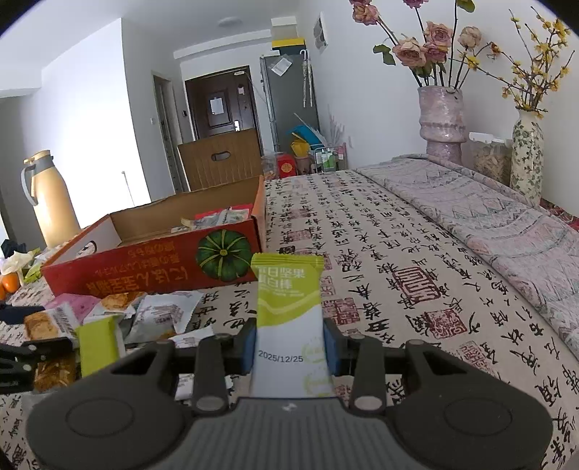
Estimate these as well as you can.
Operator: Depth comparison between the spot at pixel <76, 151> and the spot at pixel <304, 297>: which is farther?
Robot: spot at pixel <76, 151>
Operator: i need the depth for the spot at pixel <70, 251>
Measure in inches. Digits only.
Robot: 12.9
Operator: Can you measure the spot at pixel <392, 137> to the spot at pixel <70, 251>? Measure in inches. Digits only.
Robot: 51.4
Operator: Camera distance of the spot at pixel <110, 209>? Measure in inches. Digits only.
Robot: 101.8
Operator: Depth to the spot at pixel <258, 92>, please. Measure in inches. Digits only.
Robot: 157.4
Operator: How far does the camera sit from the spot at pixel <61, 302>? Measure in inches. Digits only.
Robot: 8.9
